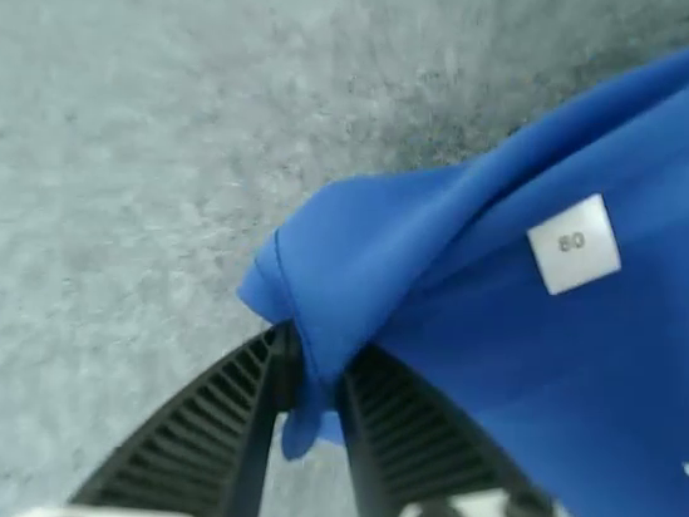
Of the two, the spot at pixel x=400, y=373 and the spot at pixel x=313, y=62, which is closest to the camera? the spot at pixel x=400, y=373
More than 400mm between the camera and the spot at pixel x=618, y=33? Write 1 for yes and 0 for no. 0
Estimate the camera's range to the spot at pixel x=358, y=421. 105mm
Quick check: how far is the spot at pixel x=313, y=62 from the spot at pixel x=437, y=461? 173mm
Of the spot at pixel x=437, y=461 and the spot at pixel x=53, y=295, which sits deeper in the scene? the spot at pixel x=53, y=295
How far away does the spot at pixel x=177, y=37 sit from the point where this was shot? 236mm
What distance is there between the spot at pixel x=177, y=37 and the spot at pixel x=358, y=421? 193mm
